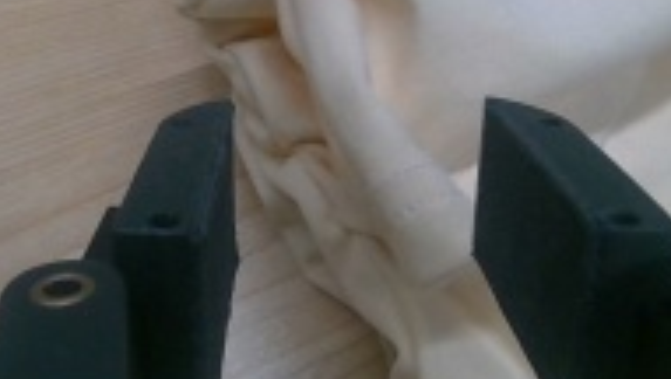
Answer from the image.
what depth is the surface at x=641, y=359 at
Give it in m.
0.080
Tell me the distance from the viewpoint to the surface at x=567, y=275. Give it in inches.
3.2
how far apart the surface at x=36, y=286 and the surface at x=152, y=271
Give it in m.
0.011
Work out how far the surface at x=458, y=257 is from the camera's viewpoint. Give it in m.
0.137
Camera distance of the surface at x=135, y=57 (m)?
0.207
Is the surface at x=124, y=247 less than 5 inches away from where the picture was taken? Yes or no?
yes
